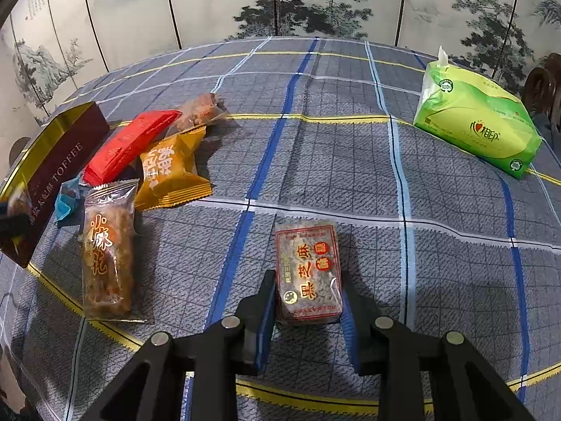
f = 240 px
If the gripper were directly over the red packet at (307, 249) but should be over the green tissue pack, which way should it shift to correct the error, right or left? right
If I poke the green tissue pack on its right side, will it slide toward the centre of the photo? yes
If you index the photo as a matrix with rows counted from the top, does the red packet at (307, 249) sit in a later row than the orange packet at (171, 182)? yes
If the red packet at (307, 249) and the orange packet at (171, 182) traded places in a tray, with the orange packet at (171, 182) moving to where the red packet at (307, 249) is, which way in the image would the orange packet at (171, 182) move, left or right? right
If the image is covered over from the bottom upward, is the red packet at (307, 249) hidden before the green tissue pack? yes
